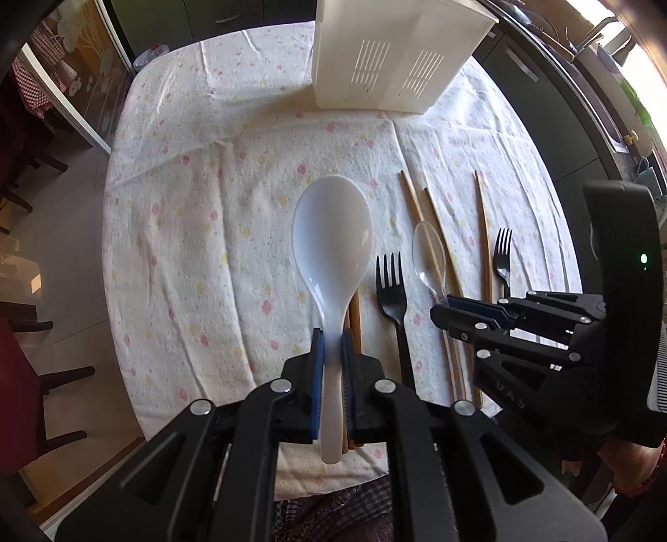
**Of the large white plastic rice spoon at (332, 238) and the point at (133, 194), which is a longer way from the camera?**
The point at (133, 194).

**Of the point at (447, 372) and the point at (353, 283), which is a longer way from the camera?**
The point at (447, 372).

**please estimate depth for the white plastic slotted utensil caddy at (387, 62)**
About 0.165 meters.

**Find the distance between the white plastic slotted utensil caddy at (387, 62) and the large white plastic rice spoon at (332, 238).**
About 0.185 meters.

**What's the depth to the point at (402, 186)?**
About 0.226 meters.

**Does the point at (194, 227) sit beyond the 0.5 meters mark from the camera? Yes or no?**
No.

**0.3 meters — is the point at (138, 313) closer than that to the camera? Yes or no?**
Yes.

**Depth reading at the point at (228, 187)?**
About 0.205 meters.

